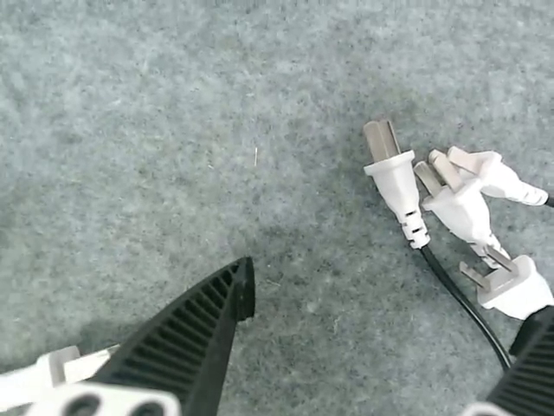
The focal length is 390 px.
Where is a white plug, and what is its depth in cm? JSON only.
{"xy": [514, 289], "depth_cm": 15.1}
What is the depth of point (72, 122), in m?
0.157
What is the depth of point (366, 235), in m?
0.165
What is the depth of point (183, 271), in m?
0.150
